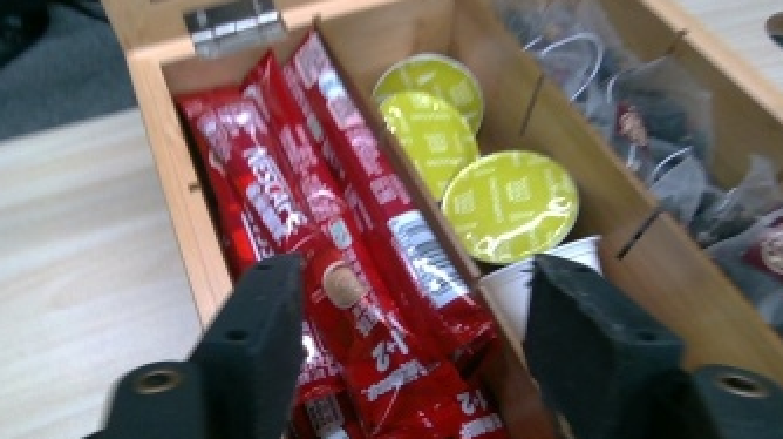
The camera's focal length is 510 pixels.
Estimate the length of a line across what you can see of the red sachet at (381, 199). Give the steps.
Physical span ≈ 1.8 cm
Opposite edges: (357, 215), (403, 187)
Apparent span = sqrt((403 - 357)^2 + (215 - 187)^2) = 54 px
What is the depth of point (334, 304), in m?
0.141
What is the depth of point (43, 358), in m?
0.218
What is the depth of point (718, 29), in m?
0.328
